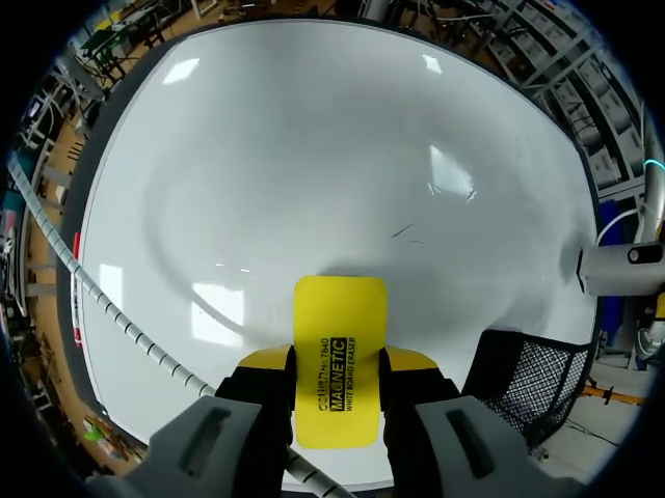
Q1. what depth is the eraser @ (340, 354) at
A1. About 9.6 cm.

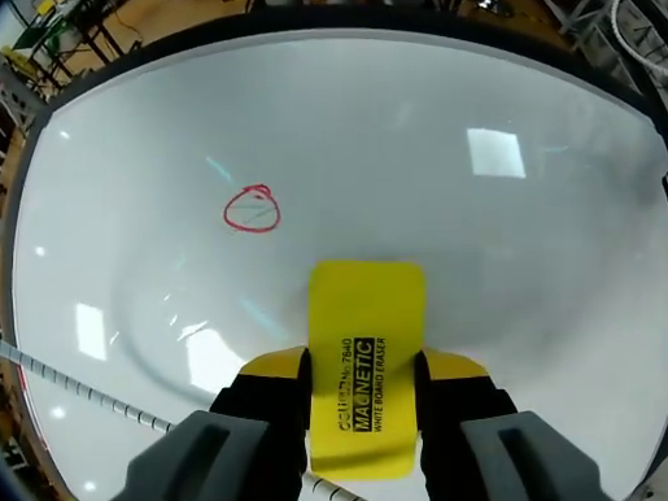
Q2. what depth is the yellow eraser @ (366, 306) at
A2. About 10.2 cm.

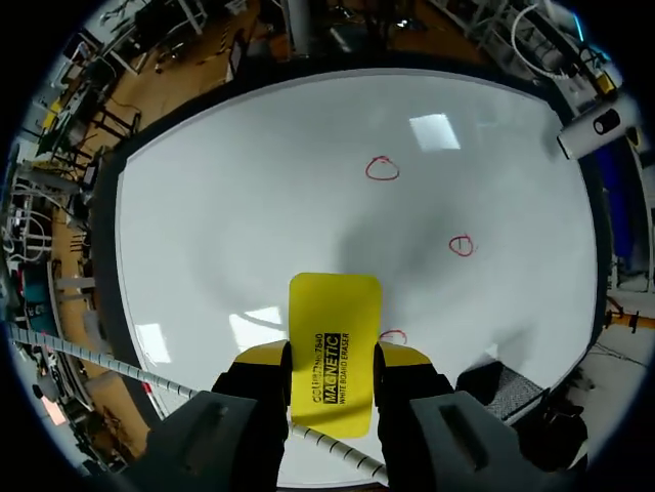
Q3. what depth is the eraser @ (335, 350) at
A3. About 9.6 cm.

